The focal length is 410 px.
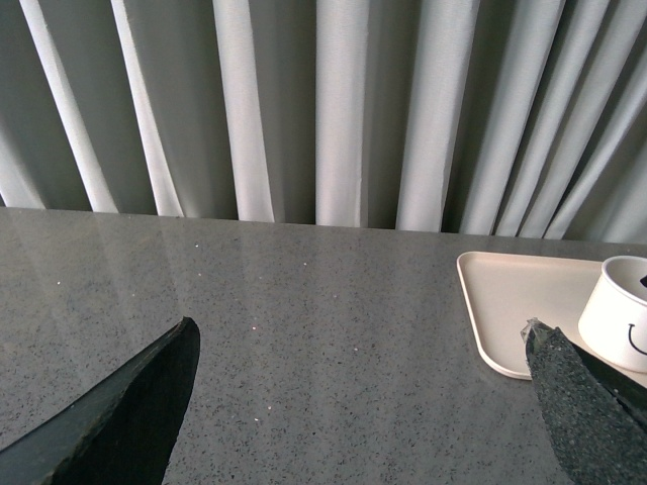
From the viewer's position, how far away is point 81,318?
46.6 centimetres

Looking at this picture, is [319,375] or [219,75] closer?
[319,375]

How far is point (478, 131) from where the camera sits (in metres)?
0.575

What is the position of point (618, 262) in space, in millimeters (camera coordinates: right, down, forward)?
(306, 14, 414)

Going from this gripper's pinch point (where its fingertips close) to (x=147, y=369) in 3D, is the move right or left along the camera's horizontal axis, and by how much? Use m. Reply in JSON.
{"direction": "left", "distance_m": 0.043}

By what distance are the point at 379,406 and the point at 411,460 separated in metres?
0.054

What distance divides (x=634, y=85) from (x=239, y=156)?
20.69 inches

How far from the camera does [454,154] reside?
24.09 inches

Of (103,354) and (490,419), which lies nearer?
(490,419)

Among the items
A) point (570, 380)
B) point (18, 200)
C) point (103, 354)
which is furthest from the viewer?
point (18, 200)

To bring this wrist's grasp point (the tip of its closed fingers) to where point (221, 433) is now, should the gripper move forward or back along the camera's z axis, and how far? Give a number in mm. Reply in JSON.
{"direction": "forward", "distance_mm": 241}

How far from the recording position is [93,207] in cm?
69.0

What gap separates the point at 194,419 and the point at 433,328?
0.871ft

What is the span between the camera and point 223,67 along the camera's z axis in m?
0.532

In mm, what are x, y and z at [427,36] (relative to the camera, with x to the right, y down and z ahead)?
(130, -264, 500)

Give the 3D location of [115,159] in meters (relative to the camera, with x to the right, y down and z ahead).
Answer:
(-0.334, -0.144, 0.647)

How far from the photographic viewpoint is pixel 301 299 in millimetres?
498

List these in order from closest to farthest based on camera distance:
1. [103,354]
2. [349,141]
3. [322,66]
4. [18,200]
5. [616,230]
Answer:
[103,354], [322,66], [349,141], [616,230], [18,200]

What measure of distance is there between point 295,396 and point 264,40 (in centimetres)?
42.4

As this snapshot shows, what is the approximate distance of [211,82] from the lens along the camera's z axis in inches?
23.09

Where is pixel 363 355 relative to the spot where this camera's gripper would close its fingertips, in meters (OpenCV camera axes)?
(0.034, 0.090, 0.319)

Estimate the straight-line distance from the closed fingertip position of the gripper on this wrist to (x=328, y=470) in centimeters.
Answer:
26.6

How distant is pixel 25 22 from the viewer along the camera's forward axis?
56.2 cm

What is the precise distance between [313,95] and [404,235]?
25.3 cm

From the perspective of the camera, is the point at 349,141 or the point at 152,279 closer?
the point at 152,279

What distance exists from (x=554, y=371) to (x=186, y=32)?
598mm

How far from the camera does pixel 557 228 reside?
0.624 m
